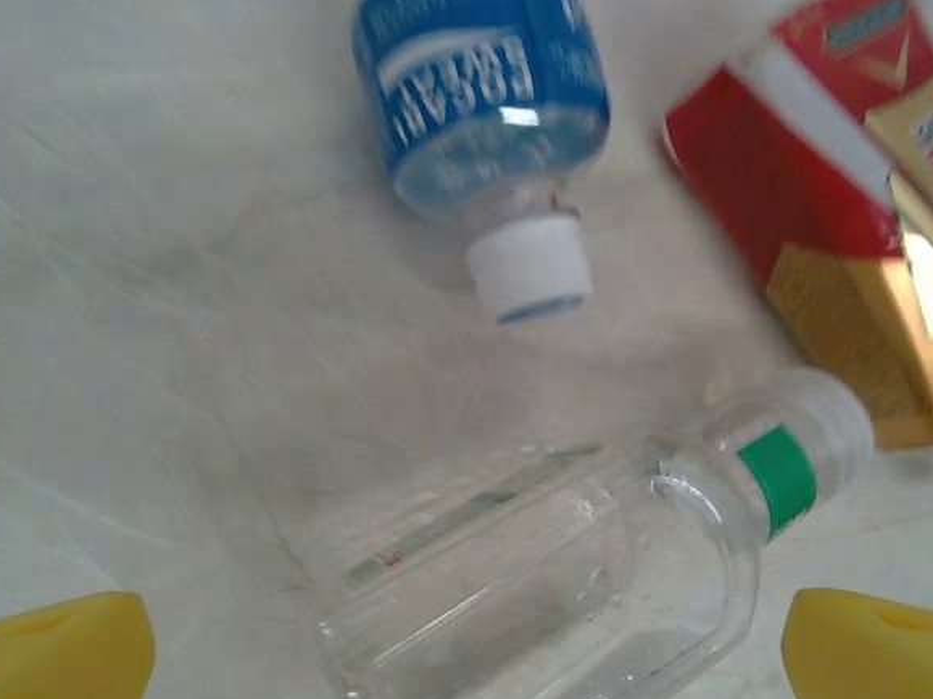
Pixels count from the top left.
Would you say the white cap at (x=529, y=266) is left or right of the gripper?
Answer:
Right.
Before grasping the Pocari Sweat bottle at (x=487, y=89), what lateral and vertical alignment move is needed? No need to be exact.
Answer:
0.01 meters to the right, 0.07 meters up.
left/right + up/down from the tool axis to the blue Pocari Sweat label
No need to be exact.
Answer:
0.00 meters to the left, 0.08 meters up.
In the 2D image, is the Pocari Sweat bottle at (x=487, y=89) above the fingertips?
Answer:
Yes.
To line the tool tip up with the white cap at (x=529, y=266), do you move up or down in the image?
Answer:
Up.
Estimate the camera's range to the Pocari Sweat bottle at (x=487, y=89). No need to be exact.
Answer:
Approximately 0.14 meters.
